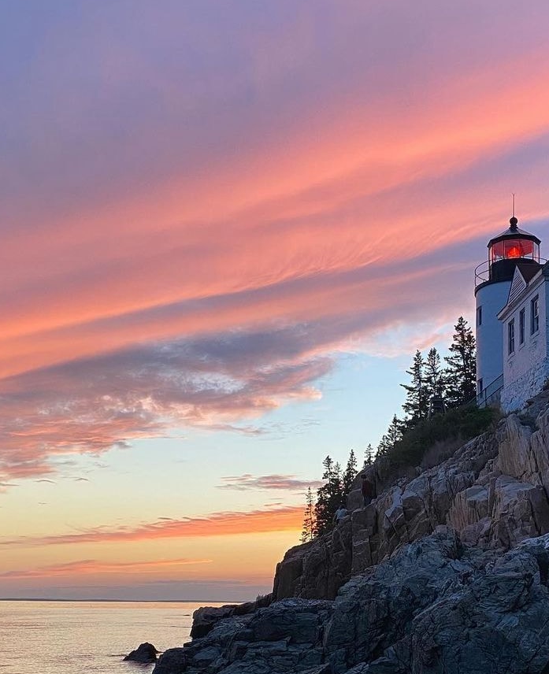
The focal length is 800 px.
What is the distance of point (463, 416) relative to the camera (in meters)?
51.7

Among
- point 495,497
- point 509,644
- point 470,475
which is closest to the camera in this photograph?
point 509,644

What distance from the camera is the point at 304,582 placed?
49.4 m

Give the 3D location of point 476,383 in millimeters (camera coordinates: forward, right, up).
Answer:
(62414, 16166, -3767)

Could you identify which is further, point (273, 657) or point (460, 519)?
point (460, 519)

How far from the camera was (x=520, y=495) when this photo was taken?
96.3ft

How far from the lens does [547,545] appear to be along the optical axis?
14517mm

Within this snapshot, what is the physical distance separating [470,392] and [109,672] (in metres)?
40.9

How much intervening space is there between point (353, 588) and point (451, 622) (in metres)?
4.28

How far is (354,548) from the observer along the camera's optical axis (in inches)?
1826

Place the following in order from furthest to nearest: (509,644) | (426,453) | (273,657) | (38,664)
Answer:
(38,664) → (426,453) → (273,657) → (509,644)

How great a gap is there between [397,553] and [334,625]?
2.59 metres

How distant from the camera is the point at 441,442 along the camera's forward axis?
5111cm

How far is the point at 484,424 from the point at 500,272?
46.2 ft

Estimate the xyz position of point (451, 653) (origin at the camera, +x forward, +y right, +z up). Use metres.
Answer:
(11.68, 2.70, -4.85)

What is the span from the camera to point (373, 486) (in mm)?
56064

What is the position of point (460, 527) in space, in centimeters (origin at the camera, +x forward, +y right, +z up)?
(3480, 837, -860)

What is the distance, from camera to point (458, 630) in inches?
468

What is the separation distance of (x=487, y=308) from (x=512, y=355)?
11.3m

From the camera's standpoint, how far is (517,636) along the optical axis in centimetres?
1147

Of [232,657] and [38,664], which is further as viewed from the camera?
[38,664]

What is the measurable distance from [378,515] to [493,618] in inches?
1375

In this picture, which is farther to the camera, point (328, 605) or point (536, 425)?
point (536, 425)
